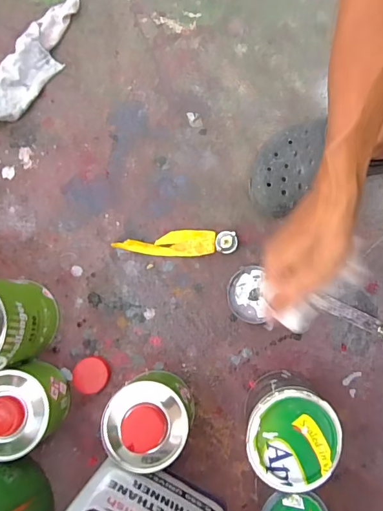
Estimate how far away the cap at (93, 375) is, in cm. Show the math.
Endpoints: (91, 355), (91, 395)
True size ≈ 5.3 cm
Size in the image = 395 - 355 = 40 px
Focal length ≈ 410 px
Distance from the camera = focal length * true size / size in the image = 410 * 5.3 / 40 = 54.3 cm
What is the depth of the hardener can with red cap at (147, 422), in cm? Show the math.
Endpoints: (147, 371), (147, 473)
True size ≈ 12.4 cm
Size in the image = 473 - 371 = 102 px
Distance from the camera = focal length * true size / size in the image = 410 * 12.4 / 102 = 49.8 cm
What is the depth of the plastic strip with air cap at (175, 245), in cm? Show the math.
Endpoints: (112, 243), (238, 243)
True size ≈ 17.5 cm
Size in the image = 238 - 112 = 126 px
Distance from the camera = focal length * true size / size in the image = 410 * 17.5 / 126 = 56.9 cm
